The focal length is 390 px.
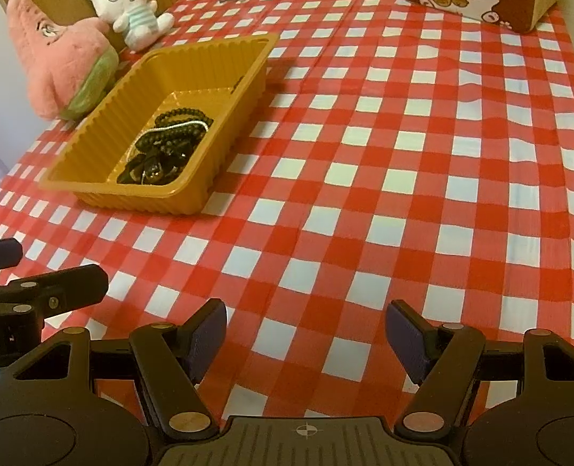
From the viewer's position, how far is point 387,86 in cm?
43.0

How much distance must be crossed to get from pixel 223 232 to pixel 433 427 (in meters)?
0.319

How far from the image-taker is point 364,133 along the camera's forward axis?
0.394m

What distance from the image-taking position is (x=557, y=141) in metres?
0.317

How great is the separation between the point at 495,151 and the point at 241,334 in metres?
0.279

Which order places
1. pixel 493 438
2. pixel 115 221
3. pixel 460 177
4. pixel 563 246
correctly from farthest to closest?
pixel 115 221
pixel 460 177
pixel 563 246
pixel 493 438

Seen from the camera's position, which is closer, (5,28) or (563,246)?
(563,246)

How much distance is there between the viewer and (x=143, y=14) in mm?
636

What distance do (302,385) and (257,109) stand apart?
0.332 m

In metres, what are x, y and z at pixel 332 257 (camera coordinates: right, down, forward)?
(0.036, 0.020, 0.316)

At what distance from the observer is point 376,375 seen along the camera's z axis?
0.250 meters

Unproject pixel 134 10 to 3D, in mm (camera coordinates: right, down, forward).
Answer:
(-291, -410, 621)

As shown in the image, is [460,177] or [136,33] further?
[136,33]

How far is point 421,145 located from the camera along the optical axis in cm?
36.4

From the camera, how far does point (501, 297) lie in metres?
0.255

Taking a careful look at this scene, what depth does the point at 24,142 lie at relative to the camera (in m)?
0.924

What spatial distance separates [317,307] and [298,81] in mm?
311

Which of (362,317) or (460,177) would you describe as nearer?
(362,317)

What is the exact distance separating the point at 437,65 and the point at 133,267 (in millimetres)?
413

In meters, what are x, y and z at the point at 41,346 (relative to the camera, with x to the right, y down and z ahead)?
(-0.057, 0.027, 0.077)

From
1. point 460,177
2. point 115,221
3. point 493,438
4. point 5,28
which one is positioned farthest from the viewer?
point 5,28

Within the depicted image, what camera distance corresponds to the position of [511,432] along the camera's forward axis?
51 millimetres

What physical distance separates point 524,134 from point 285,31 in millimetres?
406
